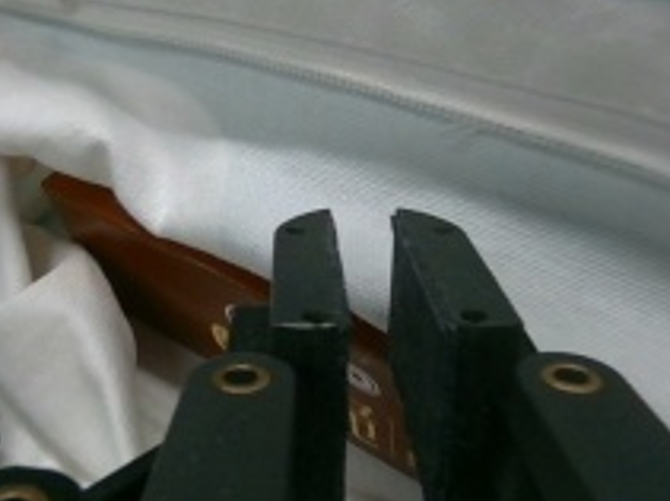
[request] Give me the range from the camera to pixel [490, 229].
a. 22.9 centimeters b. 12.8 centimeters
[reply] b.
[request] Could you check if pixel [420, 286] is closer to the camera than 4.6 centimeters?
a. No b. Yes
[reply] a.
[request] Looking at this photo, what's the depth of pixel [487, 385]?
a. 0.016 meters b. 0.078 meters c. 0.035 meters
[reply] b.
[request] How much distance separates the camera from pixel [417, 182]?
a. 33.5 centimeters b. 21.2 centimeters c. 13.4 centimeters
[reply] c.
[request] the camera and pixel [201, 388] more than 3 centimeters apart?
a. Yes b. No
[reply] a.
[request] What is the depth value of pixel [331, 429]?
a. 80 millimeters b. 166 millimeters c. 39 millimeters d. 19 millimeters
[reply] a.
